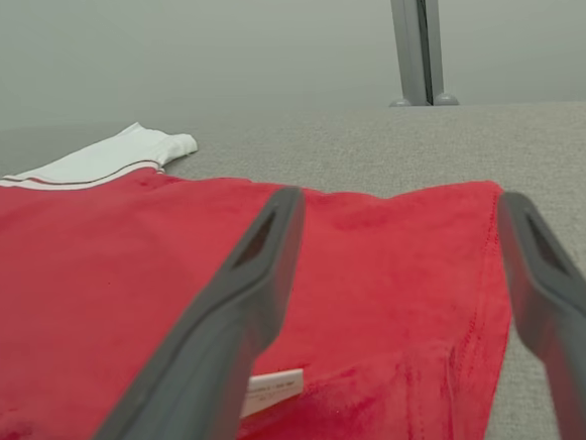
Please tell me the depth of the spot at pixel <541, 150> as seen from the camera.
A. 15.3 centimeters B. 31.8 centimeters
B. 31.8 centimeters
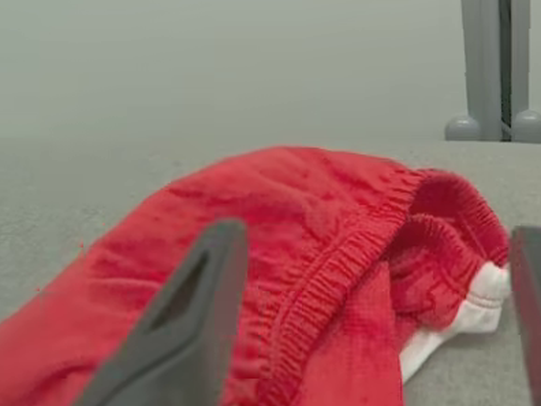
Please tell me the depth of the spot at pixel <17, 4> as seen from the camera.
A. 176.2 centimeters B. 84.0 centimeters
B. 84.0 centimeters
